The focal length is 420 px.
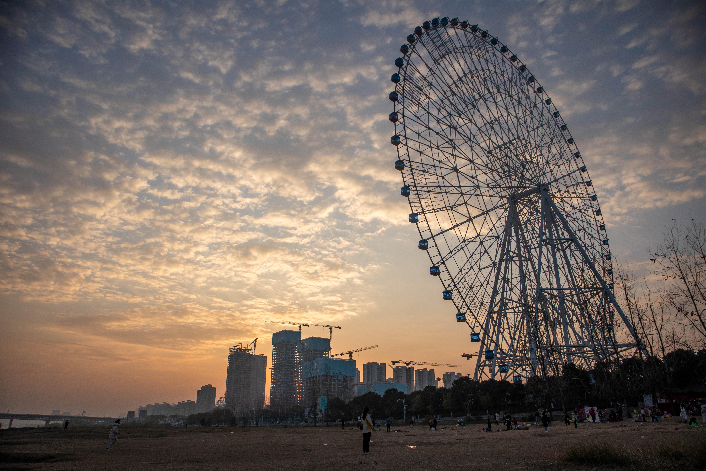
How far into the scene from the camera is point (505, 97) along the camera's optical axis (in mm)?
40219

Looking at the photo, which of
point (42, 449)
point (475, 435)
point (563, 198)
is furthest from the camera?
point (563, 198)

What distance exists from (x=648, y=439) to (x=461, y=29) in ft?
117

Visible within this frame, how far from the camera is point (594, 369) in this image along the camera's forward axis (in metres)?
43.9

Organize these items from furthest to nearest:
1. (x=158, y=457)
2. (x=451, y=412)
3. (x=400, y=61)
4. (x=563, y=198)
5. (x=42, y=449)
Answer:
(x=451, y=412) > (x=563, y=198) > (x=400, y=61) > (x=42, y=449) > (x=158, y=457)

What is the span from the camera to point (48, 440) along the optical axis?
30812mm

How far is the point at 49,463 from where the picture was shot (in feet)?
51.4

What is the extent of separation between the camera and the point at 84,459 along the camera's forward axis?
16938 millimetres

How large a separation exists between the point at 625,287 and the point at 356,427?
44493 millimetres

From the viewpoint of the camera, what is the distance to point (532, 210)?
4206 cm

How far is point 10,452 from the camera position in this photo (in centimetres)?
1919

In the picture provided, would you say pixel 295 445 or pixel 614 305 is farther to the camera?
pixel 614 305

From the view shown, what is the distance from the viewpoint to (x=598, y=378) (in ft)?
142

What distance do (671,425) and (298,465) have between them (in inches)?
908

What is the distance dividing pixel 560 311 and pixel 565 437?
21398mm

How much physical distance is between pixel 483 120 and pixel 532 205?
10.3m

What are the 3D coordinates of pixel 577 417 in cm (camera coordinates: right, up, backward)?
(1964, -1592, -3662)

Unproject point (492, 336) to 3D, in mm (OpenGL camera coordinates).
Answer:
(13787, -9969, -41438)

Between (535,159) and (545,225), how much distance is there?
658 centimetres

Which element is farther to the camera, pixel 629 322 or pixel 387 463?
pixel 629 322

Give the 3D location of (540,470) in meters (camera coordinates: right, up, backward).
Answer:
(4.80, -6.03, -10.73)

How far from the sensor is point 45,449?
21391 mm

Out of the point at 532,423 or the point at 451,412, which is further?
the point at 451,412
